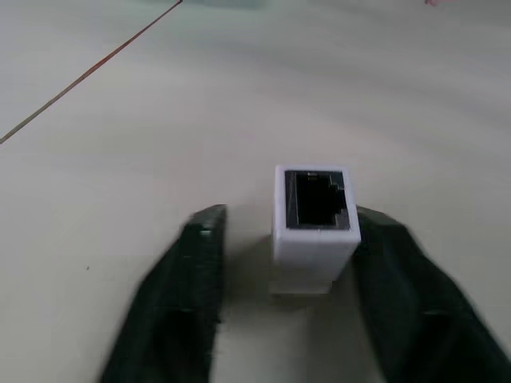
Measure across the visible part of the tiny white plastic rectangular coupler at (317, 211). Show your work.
Real size ≈ 3.5 cm
Edges: (314, 293), (319, 166)
Size in pixels = sqrt((319 - 314)^2 + (293 - 166)^2) = 127 px
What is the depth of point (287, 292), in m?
0.088
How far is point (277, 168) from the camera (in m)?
0.085
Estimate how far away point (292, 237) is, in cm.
7.2
